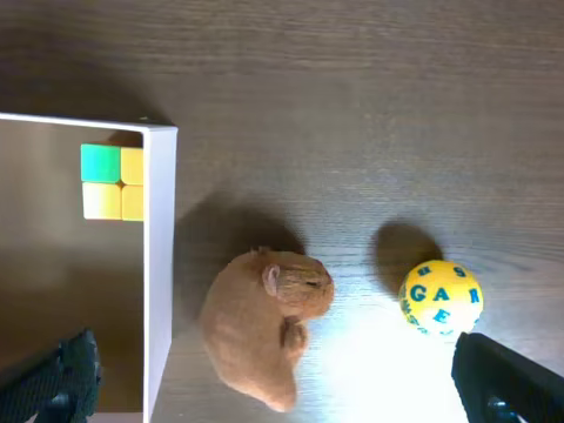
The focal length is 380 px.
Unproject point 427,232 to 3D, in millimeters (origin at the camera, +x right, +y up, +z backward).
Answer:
(131, -19, -343)

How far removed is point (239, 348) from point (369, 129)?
19.9cm

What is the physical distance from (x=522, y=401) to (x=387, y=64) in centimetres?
28.5

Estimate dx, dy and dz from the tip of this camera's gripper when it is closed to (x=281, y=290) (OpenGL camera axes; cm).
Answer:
(0.0, -2.1, -17.2)

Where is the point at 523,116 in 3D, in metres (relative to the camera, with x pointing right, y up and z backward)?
(0.212, 0.083, -0.332)

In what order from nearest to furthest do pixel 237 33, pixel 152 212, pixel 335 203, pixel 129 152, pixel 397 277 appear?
pixel 152 212
pixel 129 152
pixel 237 33
pixel 335 203
pixel 397 277

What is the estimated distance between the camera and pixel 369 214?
0.332 metres

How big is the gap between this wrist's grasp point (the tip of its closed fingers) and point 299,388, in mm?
298

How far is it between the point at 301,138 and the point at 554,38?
23.2 centimetres

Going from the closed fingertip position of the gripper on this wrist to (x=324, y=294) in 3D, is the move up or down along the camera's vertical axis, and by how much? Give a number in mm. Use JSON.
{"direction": "down", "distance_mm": 26}

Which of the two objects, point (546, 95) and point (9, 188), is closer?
point (9, 188)

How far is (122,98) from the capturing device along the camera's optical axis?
0.942 ft

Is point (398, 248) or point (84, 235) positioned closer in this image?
point (84, 235)

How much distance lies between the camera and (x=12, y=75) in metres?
0.275

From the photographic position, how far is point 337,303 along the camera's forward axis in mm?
347

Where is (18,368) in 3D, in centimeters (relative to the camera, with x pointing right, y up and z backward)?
(-4.8, -2.9, -6.9)

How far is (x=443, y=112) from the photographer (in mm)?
321

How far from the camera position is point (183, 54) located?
0.939 ft

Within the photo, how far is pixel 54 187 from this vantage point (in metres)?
0.294

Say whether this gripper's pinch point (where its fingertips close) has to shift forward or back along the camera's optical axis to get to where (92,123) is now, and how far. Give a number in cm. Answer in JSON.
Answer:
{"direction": "forward", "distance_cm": 10.7}

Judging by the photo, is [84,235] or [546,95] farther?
[546,95]

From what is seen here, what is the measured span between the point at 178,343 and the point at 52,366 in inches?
10.95

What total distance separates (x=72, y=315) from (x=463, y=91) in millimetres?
378

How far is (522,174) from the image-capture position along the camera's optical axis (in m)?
0.343

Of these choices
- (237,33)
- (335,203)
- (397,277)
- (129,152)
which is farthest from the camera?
(397,277)

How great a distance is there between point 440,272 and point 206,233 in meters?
0.192

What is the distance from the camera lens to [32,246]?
30.1cm
